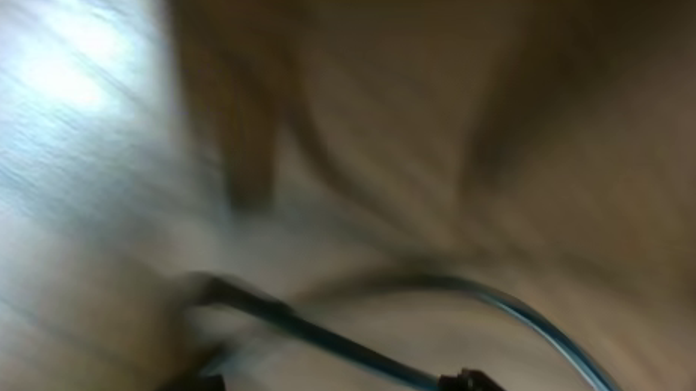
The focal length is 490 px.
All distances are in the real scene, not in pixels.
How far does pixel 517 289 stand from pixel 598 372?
2.39 inches

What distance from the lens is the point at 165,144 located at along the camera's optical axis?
3.83 inches

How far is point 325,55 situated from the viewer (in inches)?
3.66

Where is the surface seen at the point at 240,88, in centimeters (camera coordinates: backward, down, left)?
(-9.4, -2.0, 2.0)

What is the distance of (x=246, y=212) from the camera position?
0.358 feet

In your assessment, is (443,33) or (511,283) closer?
(443,33)

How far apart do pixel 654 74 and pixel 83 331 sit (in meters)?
0.146

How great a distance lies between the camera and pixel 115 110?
9.2cm

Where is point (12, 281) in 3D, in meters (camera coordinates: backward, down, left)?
(-0.109, 0.020, 0.078)

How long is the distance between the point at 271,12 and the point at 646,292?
13.4 cm

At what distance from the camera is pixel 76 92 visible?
89mm

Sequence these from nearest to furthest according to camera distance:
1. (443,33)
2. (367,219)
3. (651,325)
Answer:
1. (443,33)
2. (367,219)
3. (651,325)

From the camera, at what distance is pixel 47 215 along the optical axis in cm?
10.1

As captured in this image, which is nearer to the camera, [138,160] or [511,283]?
[138,160]

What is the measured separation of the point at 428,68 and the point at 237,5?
0.123ft

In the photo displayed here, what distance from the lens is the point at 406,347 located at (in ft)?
0.472

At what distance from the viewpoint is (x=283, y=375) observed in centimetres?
14.2

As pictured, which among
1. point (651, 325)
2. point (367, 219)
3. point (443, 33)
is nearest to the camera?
point (443, 33)

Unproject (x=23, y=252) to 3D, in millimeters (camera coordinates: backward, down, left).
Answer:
(-105, 13, 72)

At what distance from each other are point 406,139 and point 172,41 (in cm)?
5.0

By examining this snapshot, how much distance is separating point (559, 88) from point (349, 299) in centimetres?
7.1

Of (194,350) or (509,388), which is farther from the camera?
(509,388)

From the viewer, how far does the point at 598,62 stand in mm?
103
